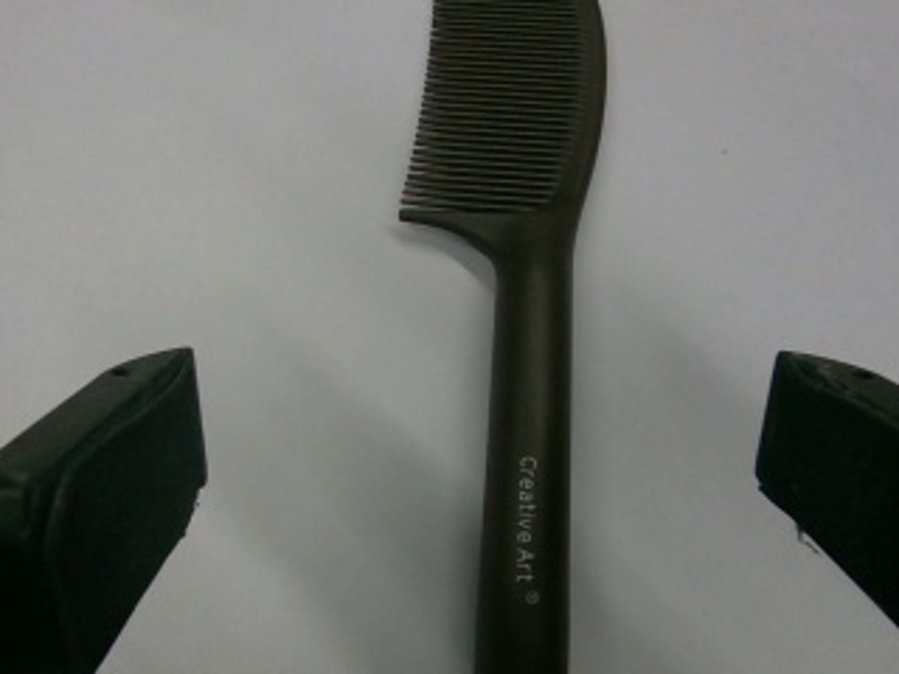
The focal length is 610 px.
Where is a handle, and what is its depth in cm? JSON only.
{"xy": [526, 492], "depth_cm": 12.8}
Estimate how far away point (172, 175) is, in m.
0.164
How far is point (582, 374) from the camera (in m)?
0.156
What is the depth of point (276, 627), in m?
0.135
